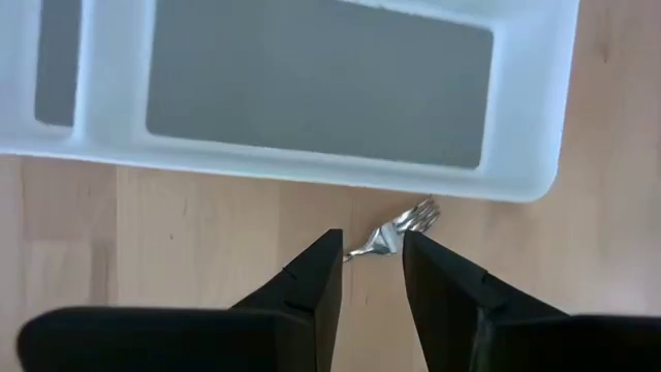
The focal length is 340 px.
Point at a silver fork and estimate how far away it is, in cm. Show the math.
Position in the image: (416, 220)
Endpoints: (364, 254), (438, 208)
Apparent span = sqrt((438 - 364)**2 + (254 - 208)**2) = 87 px
Physical span ~ 5.9 cm
Depth = focal length * physical span / apparent span = 340 * 5.9 / 87 = 23.1 cm
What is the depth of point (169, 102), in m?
0.196
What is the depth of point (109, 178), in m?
0.194
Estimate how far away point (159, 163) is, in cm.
19.1
